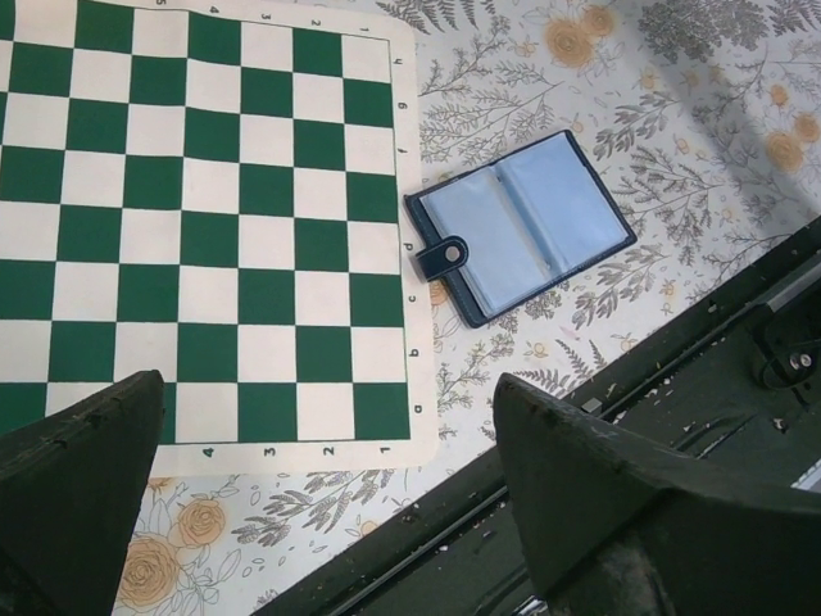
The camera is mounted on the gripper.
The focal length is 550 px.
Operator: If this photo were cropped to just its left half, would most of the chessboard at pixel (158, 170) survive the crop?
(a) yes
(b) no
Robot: a
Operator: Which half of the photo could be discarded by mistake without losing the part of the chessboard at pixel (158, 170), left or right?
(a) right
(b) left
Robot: a
